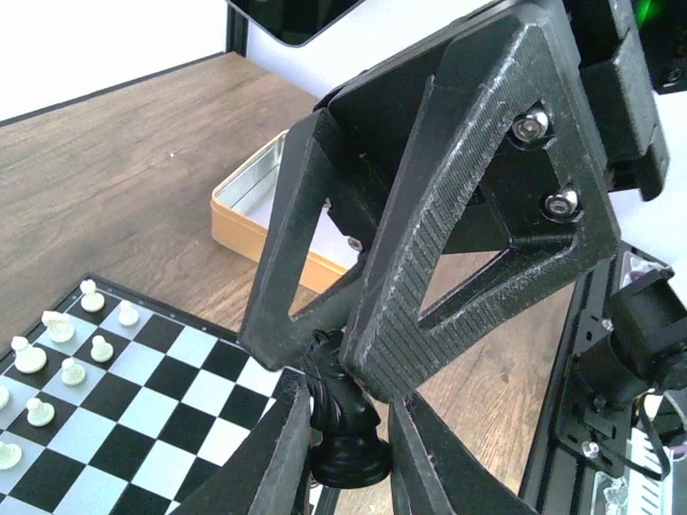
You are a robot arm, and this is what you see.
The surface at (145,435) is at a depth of 31.0 cm.
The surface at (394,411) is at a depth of 8.0 cm.
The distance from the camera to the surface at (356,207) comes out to 14.0 cm.
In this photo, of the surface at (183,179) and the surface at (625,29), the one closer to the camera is the surface at (625,29).
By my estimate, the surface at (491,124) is 8.3 cm from the camera.
